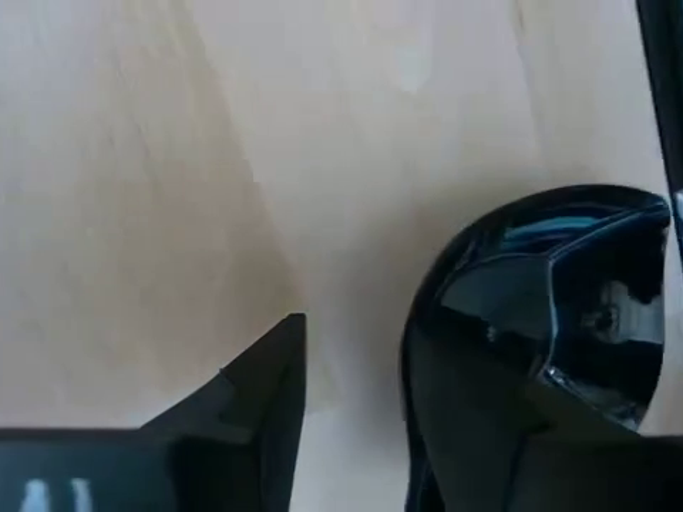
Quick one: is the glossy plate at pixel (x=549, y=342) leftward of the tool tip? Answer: No
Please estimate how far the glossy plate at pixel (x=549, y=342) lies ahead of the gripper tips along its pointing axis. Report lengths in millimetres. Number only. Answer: 6
